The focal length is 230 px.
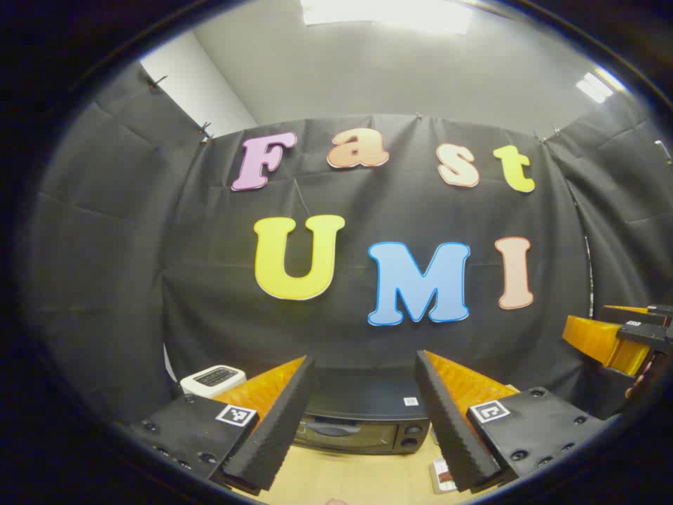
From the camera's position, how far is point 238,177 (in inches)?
35.63

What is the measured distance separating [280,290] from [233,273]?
0.211 meters

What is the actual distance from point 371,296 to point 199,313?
2.396 ft

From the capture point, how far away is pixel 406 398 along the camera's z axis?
42.1 centimetres

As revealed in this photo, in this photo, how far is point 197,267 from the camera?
0.832 meters

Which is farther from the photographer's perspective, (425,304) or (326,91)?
(326,91)

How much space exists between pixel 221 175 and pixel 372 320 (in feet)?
3.204

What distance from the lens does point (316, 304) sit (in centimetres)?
75.5

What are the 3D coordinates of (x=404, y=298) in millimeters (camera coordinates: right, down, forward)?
(228, 176, 715)

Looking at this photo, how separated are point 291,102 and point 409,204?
7.539ft

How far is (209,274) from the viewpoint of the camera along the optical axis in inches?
32.32

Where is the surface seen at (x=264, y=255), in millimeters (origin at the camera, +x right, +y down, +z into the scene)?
(-266, 12, 799)

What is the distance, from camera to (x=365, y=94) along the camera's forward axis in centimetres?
177.6

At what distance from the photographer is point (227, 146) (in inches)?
37.41

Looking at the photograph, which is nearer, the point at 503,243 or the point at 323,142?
the point at 503,243

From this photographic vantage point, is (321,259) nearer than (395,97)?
Yes

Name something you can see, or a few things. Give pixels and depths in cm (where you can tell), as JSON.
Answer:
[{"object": "black electric oven", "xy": [363, 419], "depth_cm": 34.5}, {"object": "wooden table", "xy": [359, 480]}, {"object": "toaster", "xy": [212, 380], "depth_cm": 50.6}]

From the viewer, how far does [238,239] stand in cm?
83.1
